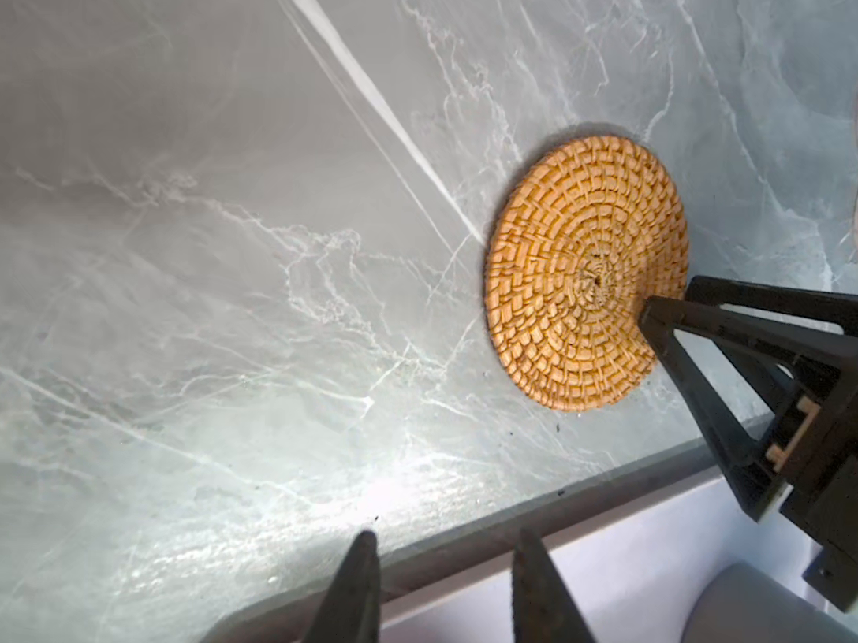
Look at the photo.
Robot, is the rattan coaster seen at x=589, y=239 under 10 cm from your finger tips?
no
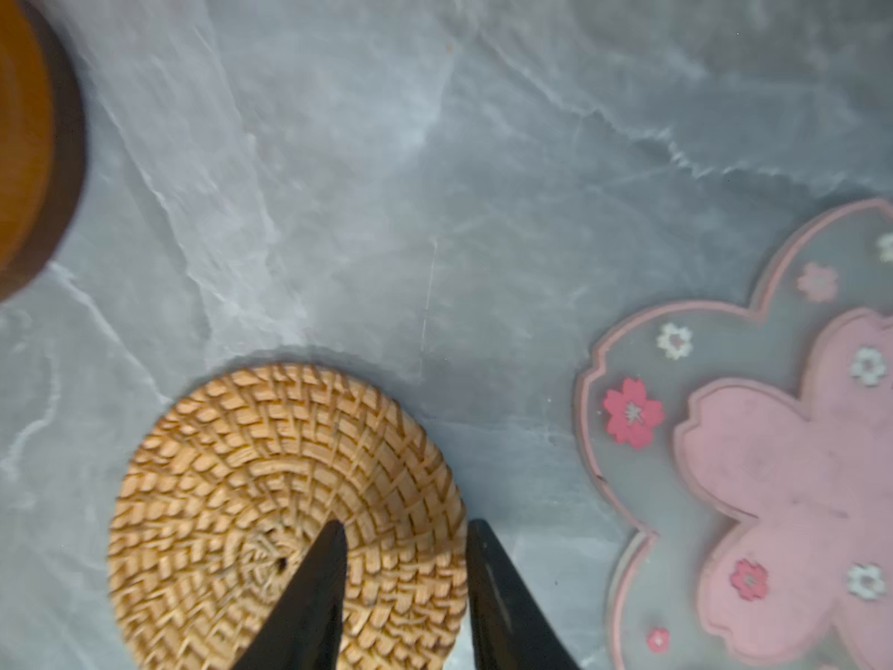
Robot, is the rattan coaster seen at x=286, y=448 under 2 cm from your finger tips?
no
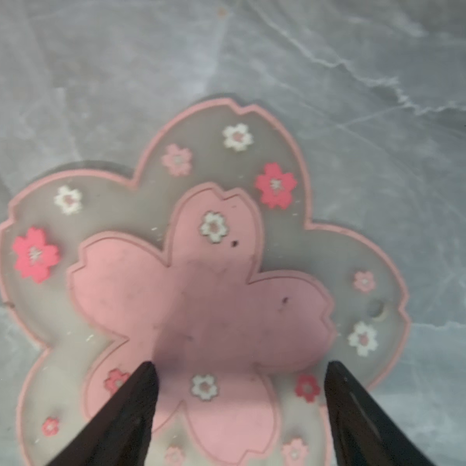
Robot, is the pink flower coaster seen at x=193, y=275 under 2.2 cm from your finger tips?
no
